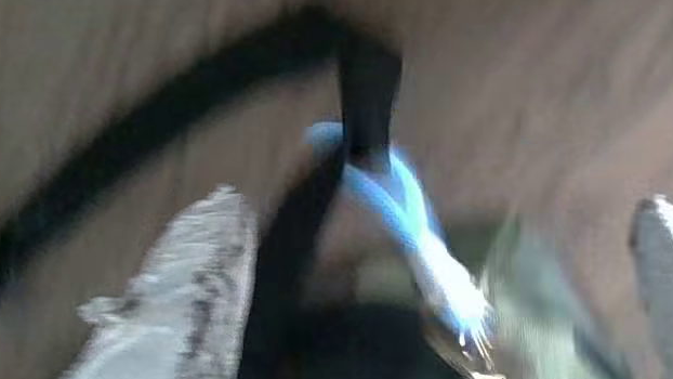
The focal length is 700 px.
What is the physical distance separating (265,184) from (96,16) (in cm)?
9.5

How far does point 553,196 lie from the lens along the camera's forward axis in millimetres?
271

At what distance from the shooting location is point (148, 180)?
31.9 centimetres

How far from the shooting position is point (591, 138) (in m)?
0.260

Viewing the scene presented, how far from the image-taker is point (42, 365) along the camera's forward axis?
1.244 ft

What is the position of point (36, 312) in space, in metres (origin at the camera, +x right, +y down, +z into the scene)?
(-0.154, 0.064, 0.365)

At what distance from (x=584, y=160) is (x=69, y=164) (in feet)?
0.735

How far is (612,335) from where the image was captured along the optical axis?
0.929ft

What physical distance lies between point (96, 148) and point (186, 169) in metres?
0.042

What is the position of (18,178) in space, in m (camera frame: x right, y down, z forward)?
(-0.147, -0.004, 0.336)

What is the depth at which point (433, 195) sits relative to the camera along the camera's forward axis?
0.284 meters

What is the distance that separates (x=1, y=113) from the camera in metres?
0.326

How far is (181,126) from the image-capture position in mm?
304

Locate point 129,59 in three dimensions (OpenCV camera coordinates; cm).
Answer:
(-8.4, -5.3, 29.9)

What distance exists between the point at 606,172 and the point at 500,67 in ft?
0.188

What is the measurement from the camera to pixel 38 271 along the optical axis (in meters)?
0.355

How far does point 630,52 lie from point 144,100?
0.194 metres

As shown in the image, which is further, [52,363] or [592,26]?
[52,363]

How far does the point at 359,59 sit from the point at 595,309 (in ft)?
0.463

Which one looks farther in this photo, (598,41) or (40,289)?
(40,289)
